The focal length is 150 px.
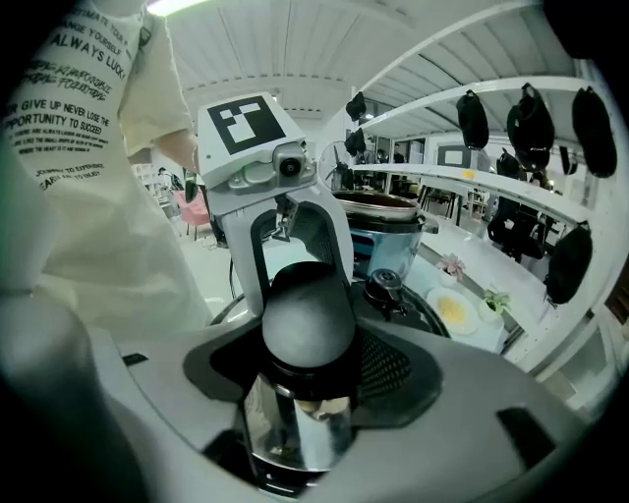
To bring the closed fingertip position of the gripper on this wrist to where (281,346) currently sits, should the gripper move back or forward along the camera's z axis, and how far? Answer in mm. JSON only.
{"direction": "back", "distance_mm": 26}

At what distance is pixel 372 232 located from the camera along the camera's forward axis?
0.233m

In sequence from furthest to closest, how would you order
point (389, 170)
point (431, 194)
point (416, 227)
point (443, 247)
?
point (431, 194)
point (389, 170)
point (443, 247)
point (416, 227)

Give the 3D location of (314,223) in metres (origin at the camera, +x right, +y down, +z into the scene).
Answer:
(0.002, -0.026, 0.158)

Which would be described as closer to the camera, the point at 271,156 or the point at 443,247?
the point at 271,156

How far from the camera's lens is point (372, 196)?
1.274 feet

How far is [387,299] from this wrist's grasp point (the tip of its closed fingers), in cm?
8.2

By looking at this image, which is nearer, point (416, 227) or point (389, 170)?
point (416, 227)

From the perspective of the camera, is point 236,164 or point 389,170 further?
point 389,170

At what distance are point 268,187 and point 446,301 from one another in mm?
473

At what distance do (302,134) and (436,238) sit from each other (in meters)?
1.013

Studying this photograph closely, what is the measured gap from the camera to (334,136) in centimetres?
399.8

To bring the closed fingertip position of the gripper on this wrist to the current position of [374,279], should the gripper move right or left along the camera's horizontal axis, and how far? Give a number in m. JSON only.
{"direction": "right", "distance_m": 0.069}

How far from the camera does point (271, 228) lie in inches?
6.36

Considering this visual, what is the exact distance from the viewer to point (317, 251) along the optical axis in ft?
0.561

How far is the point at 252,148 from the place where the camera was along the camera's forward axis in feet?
0.327

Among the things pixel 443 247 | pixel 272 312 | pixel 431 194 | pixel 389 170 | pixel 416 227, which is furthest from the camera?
pixel 431 194

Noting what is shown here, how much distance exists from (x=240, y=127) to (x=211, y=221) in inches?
81.89

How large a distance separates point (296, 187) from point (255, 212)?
46 millimetres

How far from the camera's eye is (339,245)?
137 millimetres

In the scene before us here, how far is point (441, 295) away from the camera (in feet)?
1.048

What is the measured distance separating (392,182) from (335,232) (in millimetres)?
2604

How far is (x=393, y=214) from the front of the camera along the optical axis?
9.07 inches

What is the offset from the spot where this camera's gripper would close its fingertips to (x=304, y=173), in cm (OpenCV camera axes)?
(0.0, -12.3, 2.5)

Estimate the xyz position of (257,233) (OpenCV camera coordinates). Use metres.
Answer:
(-0.047, -0.012, 0.124)

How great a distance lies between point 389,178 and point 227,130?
7.006 ft

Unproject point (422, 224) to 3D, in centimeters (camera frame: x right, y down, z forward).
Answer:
(20.4, -4.3, 23.8)
